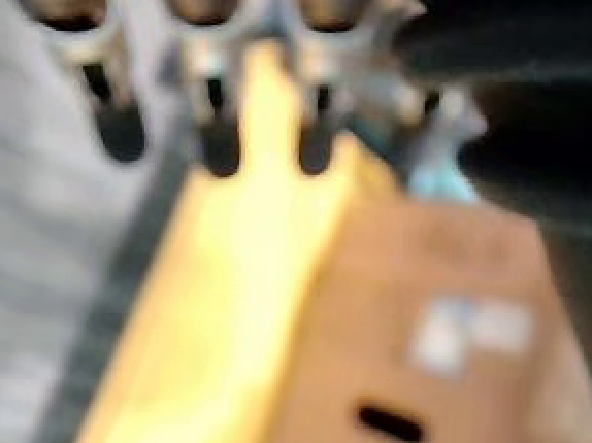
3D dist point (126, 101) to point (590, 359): 4.3 in
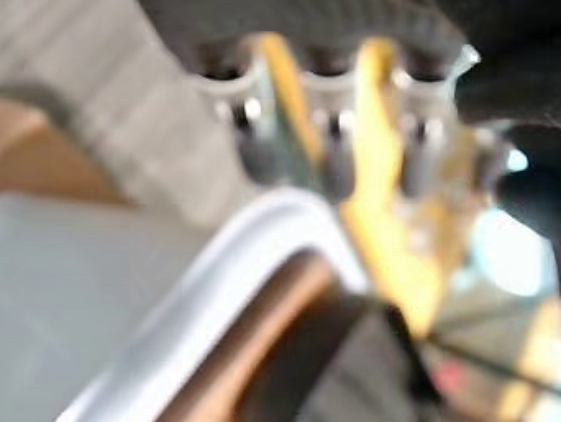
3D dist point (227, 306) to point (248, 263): 1.0 in
